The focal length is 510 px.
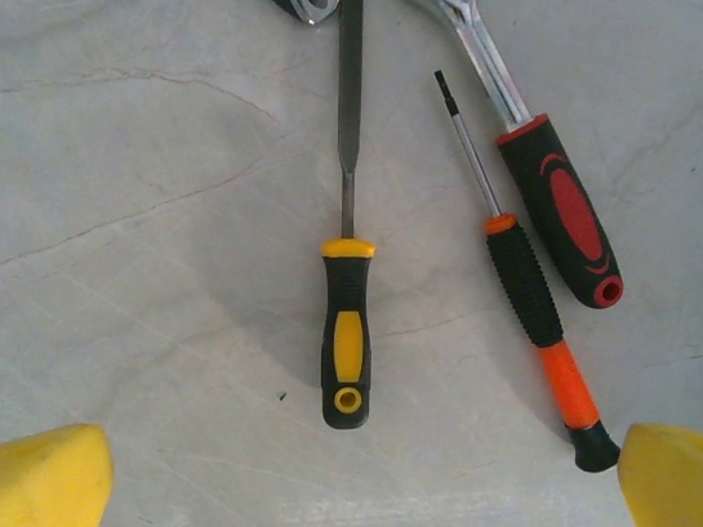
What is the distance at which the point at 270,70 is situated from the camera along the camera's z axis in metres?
0.159

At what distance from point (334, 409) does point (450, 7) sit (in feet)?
0.426

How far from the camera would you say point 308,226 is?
16.6cm

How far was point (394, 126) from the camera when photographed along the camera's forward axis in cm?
16.4

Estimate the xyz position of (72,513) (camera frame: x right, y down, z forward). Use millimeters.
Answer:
(-46, 41, 83)

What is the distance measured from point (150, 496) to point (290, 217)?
0.106 m

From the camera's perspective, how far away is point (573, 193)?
0.509 ft

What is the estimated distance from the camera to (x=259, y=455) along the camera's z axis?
0.568ft

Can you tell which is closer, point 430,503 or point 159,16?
point 159,16

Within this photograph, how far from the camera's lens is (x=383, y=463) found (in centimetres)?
17.8

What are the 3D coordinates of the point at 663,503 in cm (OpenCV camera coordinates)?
(5.1, 3.9, 8.1)

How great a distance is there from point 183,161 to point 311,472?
113mm

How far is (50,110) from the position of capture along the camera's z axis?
15.5 cm

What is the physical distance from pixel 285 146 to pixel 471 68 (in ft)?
0.216

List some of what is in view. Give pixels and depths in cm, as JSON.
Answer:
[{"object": "red-handled wrench", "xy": [569, 215], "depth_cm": 15.6}, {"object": "yellow-handled file", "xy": [343, 338], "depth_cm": 15.7}, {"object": "orange screwdriver", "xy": [541, 338], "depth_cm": 16.7}]

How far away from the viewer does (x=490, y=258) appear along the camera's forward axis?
0.566 ft

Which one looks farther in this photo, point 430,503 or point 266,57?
point 430,503
